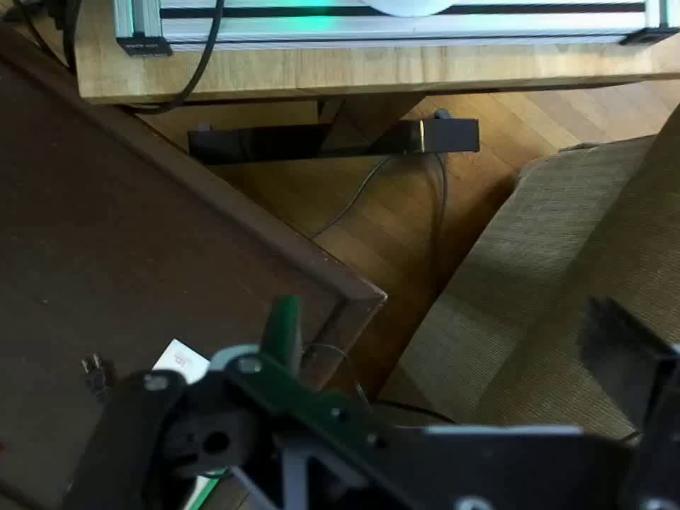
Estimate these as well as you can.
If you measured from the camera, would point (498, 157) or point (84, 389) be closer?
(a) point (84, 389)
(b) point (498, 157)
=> (a)
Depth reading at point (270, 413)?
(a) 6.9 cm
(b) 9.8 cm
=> (b)
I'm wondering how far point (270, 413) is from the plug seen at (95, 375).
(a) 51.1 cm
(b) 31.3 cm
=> (a)
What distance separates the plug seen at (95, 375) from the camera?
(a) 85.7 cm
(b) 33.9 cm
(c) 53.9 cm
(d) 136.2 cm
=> (c)
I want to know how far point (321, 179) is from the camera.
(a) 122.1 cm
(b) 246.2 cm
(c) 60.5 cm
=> (a)
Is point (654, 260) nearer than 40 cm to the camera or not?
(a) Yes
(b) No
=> (b)
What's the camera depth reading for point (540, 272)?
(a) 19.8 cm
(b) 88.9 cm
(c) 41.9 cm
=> (b)
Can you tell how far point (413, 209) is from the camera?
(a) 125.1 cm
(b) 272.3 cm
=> (a)
